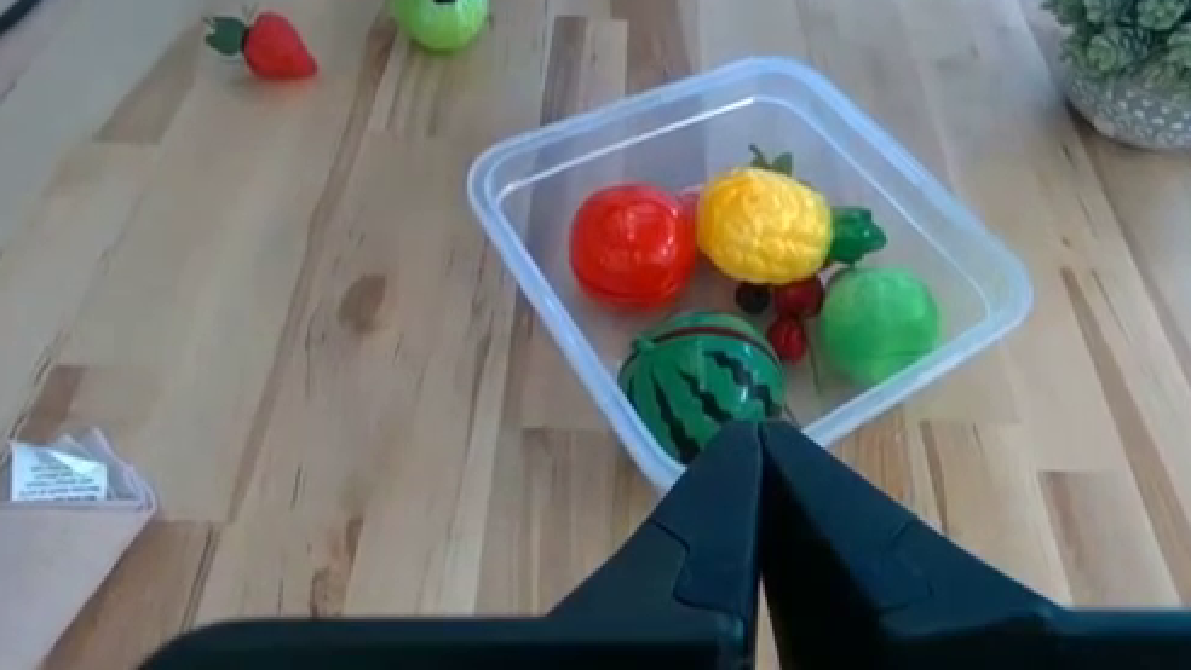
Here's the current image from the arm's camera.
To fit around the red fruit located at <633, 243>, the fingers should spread 5 cm.
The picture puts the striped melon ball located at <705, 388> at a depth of 27 cm.
